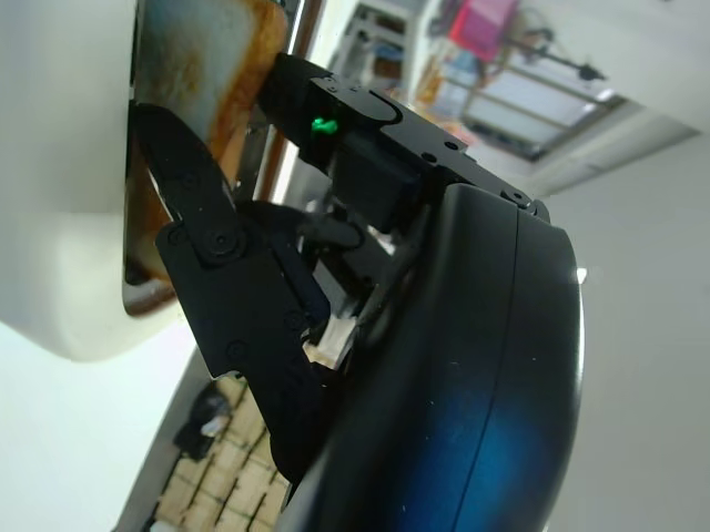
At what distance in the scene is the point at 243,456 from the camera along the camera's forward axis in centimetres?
291.1

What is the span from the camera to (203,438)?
2.84 meters

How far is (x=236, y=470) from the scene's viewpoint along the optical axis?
2885mm

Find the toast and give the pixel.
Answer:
[222,65]

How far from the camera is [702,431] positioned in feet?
5.94

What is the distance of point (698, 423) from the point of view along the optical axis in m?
1.84
